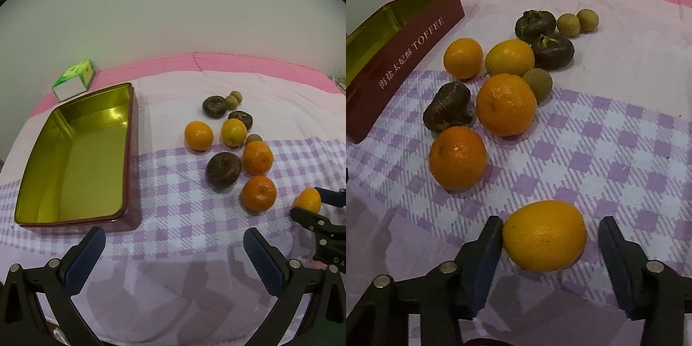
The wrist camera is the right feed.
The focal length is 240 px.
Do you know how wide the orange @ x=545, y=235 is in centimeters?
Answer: 4.0
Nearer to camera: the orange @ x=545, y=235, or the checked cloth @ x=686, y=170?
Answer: orange
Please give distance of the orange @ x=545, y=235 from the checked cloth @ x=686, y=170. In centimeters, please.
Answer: 10.7
